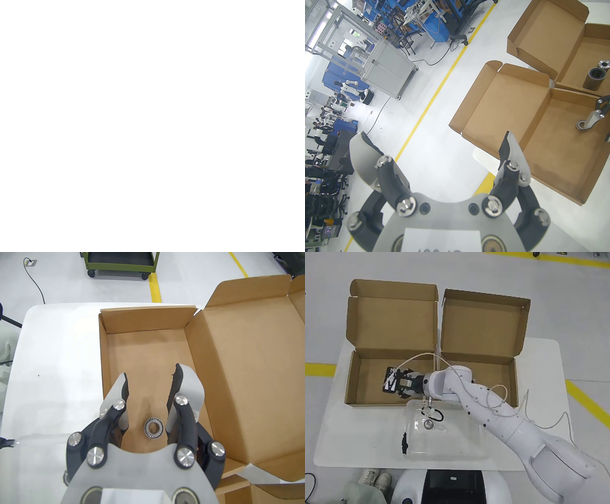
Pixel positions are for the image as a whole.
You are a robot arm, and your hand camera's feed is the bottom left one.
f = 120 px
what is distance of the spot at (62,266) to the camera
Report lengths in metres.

Estimated at 1.020m.

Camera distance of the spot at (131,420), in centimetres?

It's 23.6cm away.

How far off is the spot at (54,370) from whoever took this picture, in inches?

Estimated at 9.5in.

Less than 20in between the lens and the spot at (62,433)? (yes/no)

Yes.

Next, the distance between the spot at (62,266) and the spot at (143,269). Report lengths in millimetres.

I get 821mm.

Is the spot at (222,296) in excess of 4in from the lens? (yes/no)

Yes.

